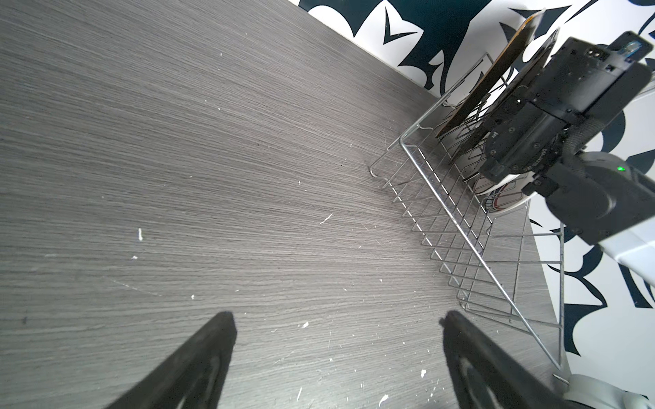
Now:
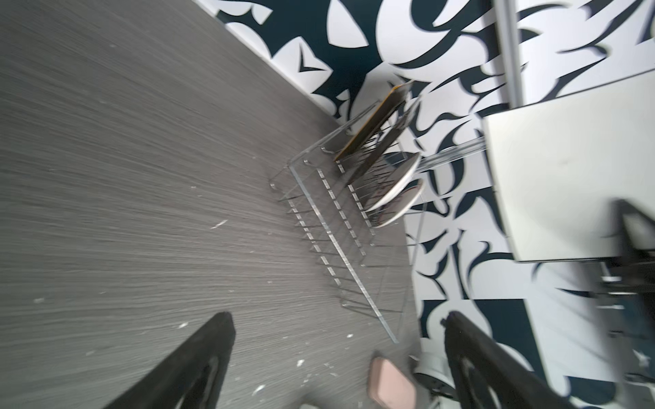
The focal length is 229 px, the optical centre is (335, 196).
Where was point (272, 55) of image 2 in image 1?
[355, 32]
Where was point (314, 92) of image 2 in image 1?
[401, 64]
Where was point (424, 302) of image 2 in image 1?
[564, 306]
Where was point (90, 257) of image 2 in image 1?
[225, 256]
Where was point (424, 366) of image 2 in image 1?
[581, 393]
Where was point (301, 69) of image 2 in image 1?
[387, 39]
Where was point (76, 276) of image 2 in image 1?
[217, 275]
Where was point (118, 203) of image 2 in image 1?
[240, 203]
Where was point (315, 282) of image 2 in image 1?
[429, 280]
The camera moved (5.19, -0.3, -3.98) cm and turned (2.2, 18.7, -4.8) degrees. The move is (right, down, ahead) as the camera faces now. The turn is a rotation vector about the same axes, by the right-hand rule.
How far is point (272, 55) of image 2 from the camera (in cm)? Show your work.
Same point in image 1: (355, 32)
Lens distortion: small, but non-square pixels can throw off triangulation
Estimated depth: about 50.6 cm
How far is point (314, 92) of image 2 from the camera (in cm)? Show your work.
Same point in image 1: (401, 64)
Lens distortion: small, but non-square pixels can throw off triangulation
Estimated depth: about 60.1 cm
